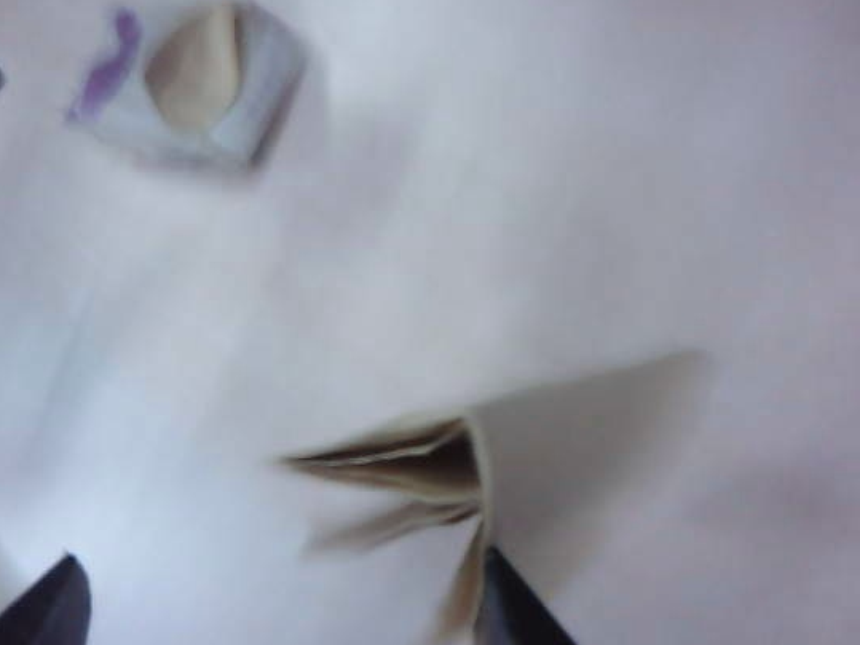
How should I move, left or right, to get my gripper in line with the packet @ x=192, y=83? Going by the photo, left.
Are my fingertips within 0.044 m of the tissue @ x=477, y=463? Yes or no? No.
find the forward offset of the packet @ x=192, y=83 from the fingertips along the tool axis Around 17.9 cm to go.
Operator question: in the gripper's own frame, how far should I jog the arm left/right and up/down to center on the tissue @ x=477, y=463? Move the gripper 3.8 cm to the right and 5.6 cm down.
